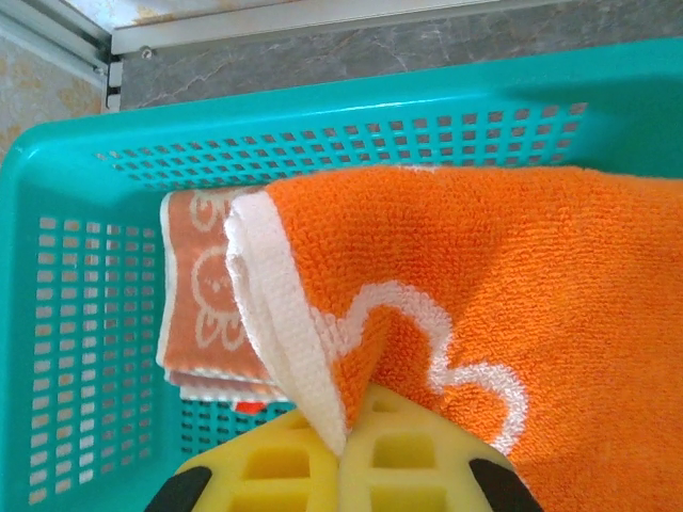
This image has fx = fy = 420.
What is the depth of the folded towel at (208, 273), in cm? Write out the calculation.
True size ≈ 14.1 cm
Opposite edges: (198, 191), (224, 400)
Apparent size = √((224 − 198)² + (400 − 191)²) = 211 px
Depth = focal length × true size ÷ apparent size = 420 × 14.1 ÷ 211 = 28.1 cm
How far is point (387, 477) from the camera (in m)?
0.06
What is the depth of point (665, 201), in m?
0.11
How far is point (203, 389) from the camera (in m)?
0.29
